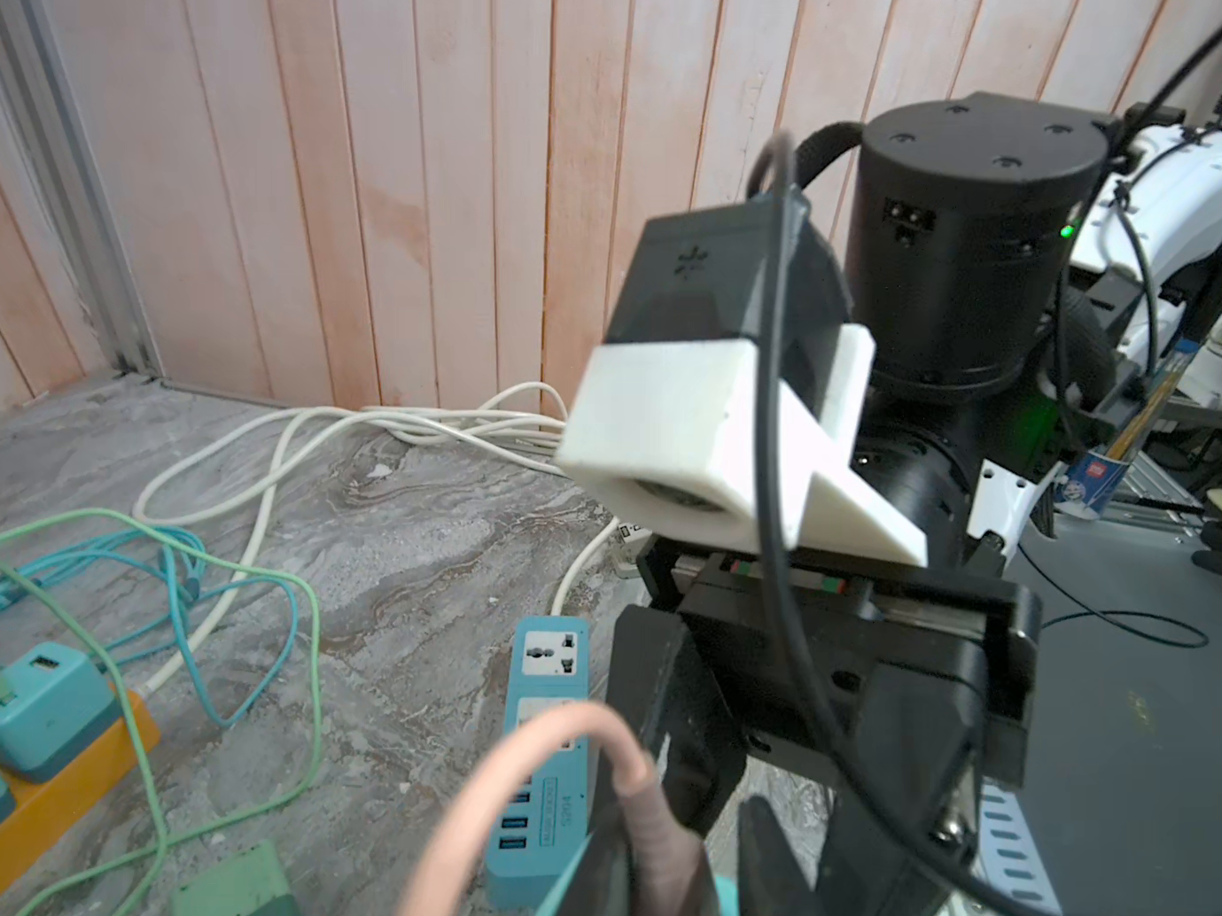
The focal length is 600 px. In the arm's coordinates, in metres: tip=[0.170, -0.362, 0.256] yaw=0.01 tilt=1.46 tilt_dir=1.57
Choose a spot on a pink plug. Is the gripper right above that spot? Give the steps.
Pink plug: at (660, 861)
Going straight down, the gripper lands at: (687, 822)
Error right in the picture ≈ -0.004 m
Error up in the picture ≈ -0.009 m
Picture right, in the arm's axes = (cos(yaw), sin(yaw)) = (cos(0.01), sin(0.01)) = (1.000, 0.010)
Picture up, in the arm's axes = (-sin(yaw), cos(yaw)) = (-0.010, 1.000)
Move = error right × picture right + error up × picture up = -0.004 × (1.000, 0.010) + (-0.009) × (-0.010, 1.000) = (-0.004, -0.009) m
Target = tip + move = (0.170, -0.362) + (-0.004, -0.009) = (0.166, -0.371) m
Distance to move = √((-0.004)² + (-0.009)²) = 0.010 m
Lined up (within 0.02 m)? 0.010 < 0.02, so yes
